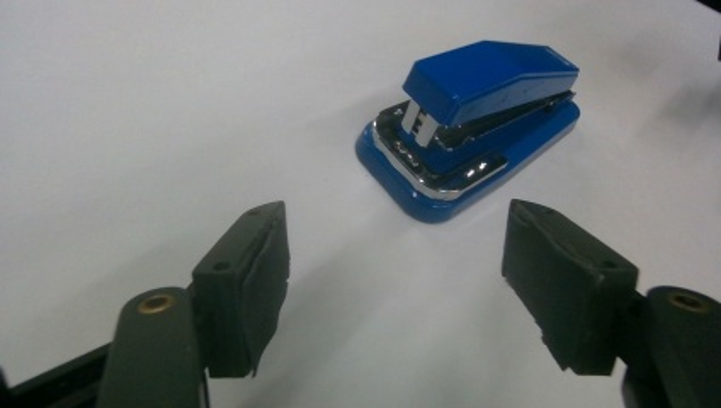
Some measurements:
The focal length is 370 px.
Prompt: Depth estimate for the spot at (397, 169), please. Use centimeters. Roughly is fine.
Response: 16 centimeters.

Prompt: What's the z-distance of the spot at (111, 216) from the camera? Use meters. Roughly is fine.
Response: 0.13 meters.

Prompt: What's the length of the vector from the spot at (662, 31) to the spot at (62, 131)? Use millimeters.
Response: 451 millimeters.

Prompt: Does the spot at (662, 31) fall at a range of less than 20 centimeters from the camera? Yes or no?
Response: No.

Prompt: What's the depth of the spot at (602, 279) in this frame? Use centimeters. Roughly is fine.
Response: 7 centimeters.

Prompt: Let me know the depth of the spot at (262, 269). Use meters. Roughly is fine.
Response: 0.08 meters.

